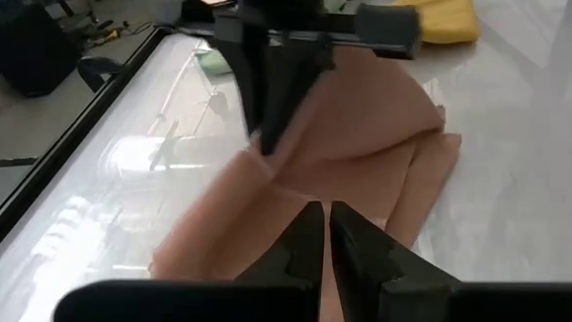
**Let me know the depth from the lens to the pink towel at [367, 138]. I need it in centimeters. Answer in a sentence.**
From where the picture was taken, the pink towel at [367, 138] is about 26.0 centimeters away.

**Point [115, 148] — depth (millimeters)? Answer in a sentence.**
In this image, the depth of point [115, 148] is roughly 414 millimeters.

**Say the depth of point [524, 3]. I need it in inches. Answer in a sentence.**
Along the camera's viewing axis, point [524, 3] is 15.3 inches out.

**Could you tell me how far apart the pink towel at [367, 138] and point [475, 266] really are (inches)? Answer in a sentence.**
In the real scene, the pink towel at [367, 138] and point [475, 266] are separated by 4.7 inches, point to point.

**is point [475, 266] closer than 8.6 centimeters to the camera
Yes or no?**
no

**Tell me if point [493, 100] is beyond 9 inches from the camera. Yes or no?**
yes

